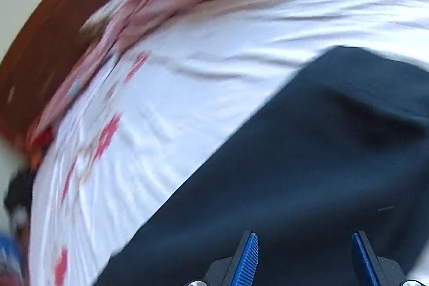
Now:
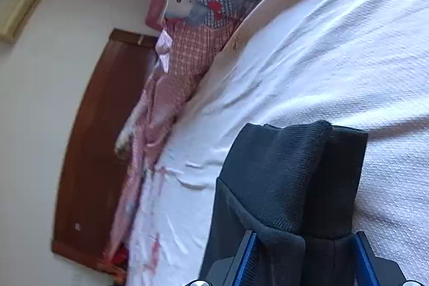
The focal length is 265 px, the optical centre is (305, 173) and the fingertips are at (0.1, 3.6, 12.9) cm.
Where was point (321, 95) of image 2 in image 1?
[416, 53]
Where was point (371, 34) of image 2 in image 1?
out of view
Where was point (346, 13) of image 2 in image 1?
out of view
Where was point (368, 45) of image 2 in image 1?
out of view
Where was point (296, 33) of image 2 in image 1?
[393, 0]
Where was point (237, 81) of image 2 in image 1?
[304, 5]
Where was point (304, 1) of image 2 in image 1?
out of view
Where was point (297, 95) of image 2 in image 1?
[391, 43]
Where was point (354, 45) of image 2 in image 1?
out of view
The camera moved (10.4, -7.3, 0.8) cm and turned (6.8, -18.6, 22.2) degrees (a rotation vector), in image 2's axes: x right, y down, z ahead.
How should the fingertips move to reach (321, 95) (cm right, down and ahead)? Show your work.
Same point in image 1: (416, 53)
Lens distortion: too large to triangulate
Estimated depth ≈ 17.0 cm
Right of the camera ≈ 1.1 cm
Down from the camera ≈ -5.2 cm
Offset = (right, down, depth) - fingertips = (1.1, -5.2, 17.0) - (0.1, 3.6, 12.9) = (1.0, -8.8, 4.1) cm
Would closing now pinch that exact spot? no
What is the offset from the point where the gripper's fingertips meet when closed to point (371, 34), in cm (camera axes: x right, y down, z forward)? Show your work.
Same point in image 1: out of view, so can't triangulate
Estimated depth ≈ 14.9 cm
Right of the camera ≈ 4.3 cm
Down from the camera ≈ -8.9 cm
Offset = (right, down, depth) - fingertips = (4.3, -8.9, 14.9) - (0.1, 3.6, 12.9) = (4.2, -12.5, 2.0) cm
Would closing now pinch that exact spot? no
